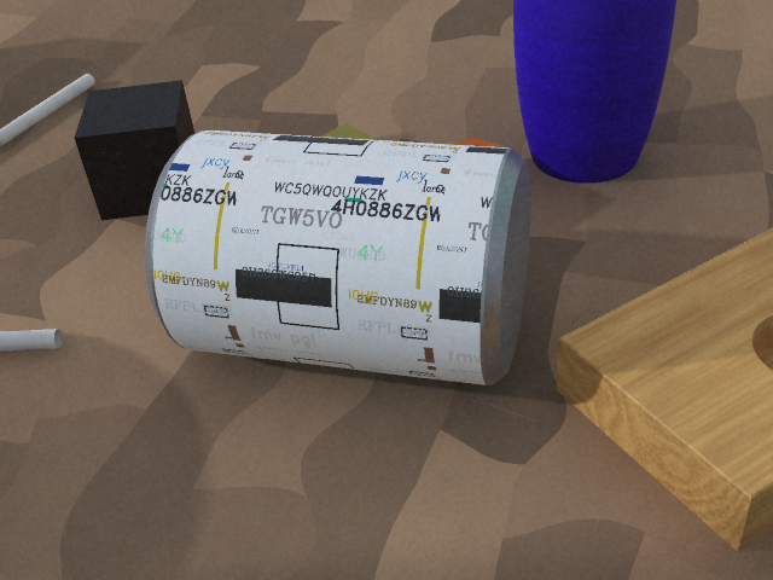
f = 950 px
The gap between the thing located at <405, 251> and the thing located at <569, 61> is 0.064 meters.
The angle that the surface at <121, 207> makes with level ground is 90 degrees.
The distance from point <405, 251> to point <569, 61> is 0.132 meters.
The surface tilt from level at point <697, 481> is 90 degrees.
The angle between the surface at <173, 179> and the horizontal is 23 degrees.
